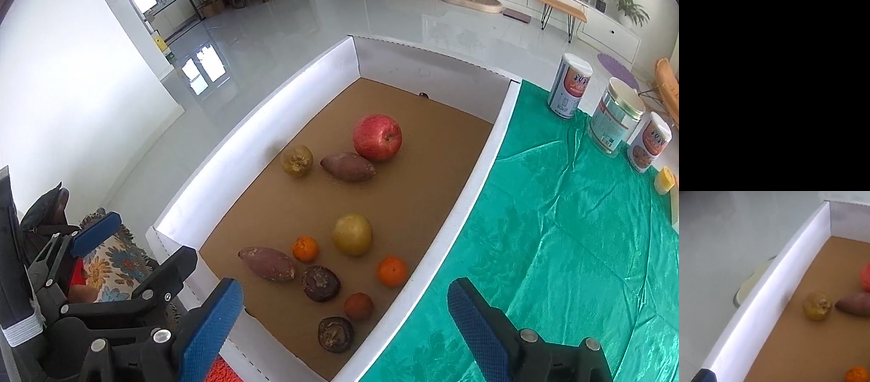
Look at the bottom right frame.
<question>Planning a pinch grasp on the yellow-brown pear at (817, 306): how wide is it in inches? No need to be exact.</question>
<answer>2 in, roughly.</answer>
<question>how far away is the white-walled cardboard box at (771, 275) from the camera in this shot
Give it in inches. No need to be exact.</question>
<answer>12 in from the camera.</answer>
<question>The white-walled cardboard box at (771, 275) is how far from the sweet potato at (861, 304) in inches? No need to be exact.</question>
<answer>Approximately 6 in.</answer>
